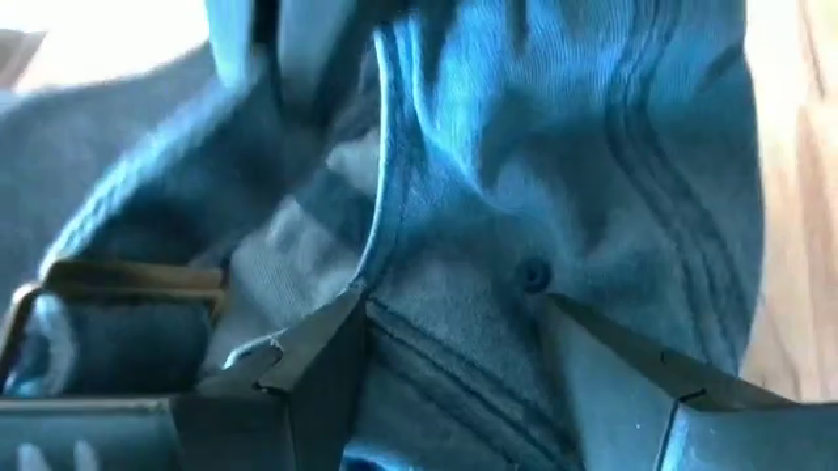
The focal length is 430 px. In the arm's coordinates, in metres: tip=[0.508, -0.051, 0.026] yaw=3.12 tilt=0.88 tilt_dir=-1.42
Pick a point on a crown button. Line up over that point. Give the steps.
Crown button: pixel (532, 276)
Spot straight below the gripper: (461, 314)
Gap right in the image ≈ 0.019 m
Gap up in the image ≈ 0.007 m
Image right, in the arm's axes = (cos(yaw), sin(yaw)) = (cos(3.12), sin(3.12)) = (-1.000, 0.022)
Image up, in the arm's axes = (-sin(yaw), cos(yaw)) = (-0.022, -1.000)
Move = gap right × image right + gap up × image up = 0.019 × (-1.000, 0.022) + 0.007 × (-0.022, -1.000) = (-0.019, -0.007) m
Target = tip + move = (0.508, -0.051) + (-0.019, -0.007) = (0.489, -0.058) m
Length of the move = √((-0.019)² + (-0.007)²) = 0.02025 m
Lined up before moving (within 0.02 m)? 0.02025 ≥ 0.02, so no
